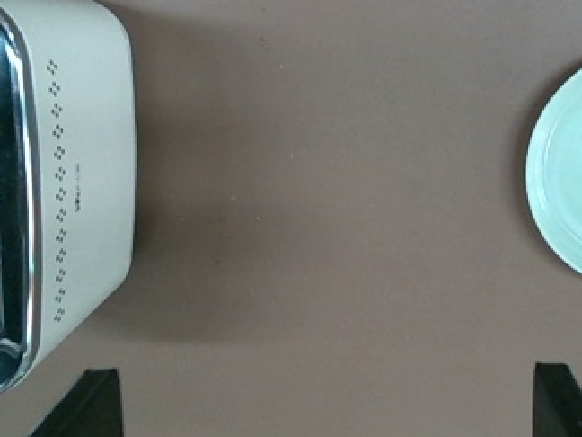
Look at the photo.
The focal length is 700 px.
Hooking the toaster and towing it leftward across the picture would take it which way, toward the centre or away from the centre? Away from the centre.
Which side, right or left, should the arm veer to deliberately nudge the toaster? Left.
